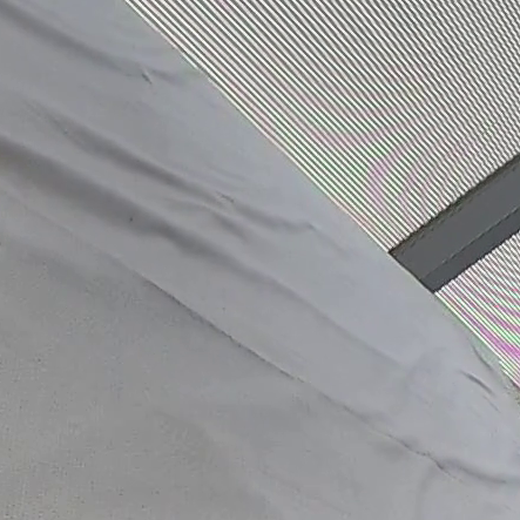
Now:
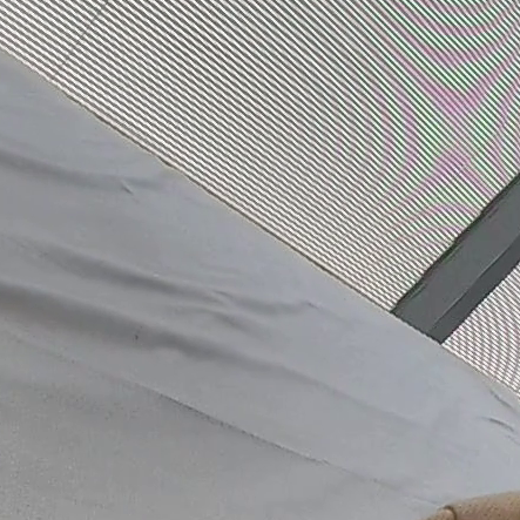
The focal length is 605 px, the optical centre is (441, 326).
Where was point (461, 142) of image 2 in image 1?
[487, 100]
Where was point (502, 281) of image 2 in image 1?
[502, 246]
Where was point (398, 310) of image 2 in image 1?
[394, 252]
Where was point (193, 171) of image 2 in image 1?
[214, 80]
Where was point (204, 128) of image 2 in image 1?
[233, 38]
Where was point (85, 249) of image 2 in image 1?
[94, 128]
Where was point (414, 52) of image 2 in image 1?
[457, 1]
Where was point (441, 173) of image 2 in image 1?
[462, 127]
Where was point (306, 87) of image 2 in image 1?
[343, 16]
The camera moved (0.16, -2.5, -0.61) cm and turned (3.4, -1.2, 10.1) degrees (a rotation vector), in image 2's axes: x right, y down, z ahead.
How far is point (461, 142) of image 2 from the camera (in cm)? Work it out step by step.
Match in image 1: (487, 100)
Lens distortion: too large to triangulate
Depth ≈ 143.1 cm
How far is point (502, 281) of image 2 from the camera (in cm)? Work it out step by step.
Match in image 1: (502, 246)
Lens distortion: small
With the camera's turn undone = (502, 246) rotated by (-3.4, 1.2, -10.1) degrees = (503, 271)
Parallax in y = 271 - 281 = -10 px
Pixels from centre = 271 - 326 = -55 px
Depth = (focal length × move down - pixels from centre × move ahead) / parallax = (605 × (-2.5) - (-55) × (-0.61)) / (-10) = (-1512.5 - 33.55) / (-10) = -1546.05 / (-10) = 154.6 cm
